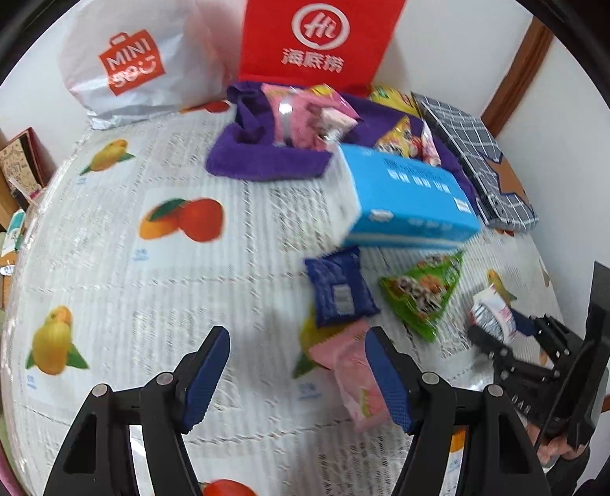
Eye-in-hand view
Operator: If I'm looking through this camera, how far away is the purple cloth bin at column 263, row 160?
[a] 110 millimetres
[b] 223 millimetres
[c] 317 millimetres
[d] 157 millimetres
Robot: b
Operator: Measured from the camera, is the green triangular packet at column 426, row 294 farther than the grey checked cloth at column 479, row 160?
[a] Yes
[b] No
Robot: b
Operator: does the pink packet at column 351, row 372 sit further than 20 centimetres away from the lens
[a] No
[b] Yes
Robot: a
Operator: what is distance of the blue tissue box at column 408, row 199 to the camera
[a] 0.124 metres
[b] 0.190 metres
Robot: b
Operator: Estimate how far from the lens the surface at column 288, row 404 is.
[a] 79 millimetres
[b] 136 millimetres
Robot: b
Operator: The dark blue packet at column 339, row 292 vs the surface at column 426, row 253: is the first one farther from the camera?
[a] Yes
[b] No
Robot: b
